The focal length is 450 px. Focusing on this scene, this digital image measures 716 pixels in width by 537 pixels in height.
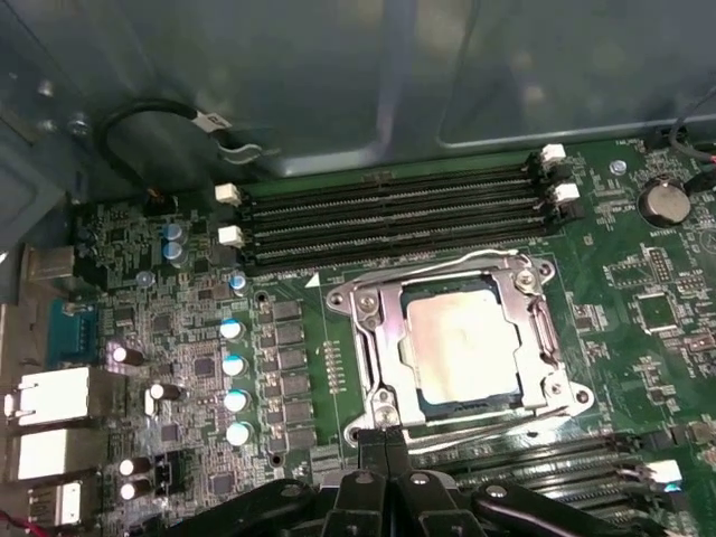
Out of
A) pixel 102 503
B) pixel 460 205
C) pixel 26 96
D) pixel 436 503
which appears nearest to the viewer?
pixel 436 503

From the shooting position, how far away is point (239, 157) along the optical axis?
192 mm

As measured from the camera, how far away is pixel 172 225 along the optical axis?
0.194 metres

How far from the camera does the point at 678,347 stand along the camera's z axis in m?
0.190

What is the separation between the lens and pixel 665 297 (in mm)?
197

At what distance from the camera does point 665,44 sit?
0.167 meters

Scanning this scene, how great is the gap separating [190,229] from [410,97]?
11.2 cm

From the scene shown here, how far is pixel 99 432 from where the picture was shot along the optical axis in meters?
0.166

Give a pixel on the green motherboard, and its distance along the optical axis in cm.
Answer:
(627, 281), 19.9 cm

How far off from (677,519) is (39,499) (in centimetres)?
23.4

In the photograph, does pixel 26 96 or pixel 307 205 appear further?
pixel 307 205

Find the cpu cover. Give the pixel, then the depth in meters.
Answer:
(536, 324), 0.186 meters

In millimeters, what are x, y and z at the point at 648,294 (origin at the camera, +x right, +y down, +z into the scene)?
(131, 10, 197)

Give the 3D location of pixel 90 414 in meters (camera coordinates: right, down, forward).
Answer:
(-0.091, 0.048, 0.151)

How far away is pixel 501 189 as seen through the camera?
0.208 meters

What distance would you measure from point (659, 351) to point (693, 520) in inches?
2.53

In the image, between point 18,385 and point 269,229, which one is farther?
point 269,229

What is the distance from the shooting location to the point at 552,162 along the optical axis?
0.661 feet

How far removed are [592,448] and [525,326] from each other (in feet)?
0.176
